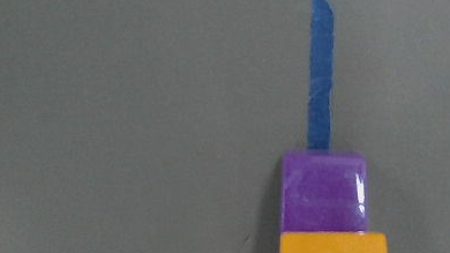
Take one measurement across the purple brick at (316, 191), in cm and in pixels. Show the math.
True span ≈ 3.1 cm
Edges: (282, 191), (366, 191)
Apparent span = 366 - 282 = 84 px
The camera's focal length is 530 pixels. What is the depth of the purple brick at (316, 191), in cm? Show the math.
Depth = focal length * true span / apparent span = 530 * 3.1 / 84 = 19.6 cm
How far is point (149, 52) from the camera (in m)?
0.223
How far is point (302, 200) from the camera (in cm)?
19.6
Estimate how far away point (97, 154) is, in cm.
22.3
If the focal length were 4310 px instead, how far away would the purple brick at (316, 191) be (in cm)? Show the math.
Depth = focal length * true span / apparent span = 4310 * 3.1 / 84 = 159.1 cm
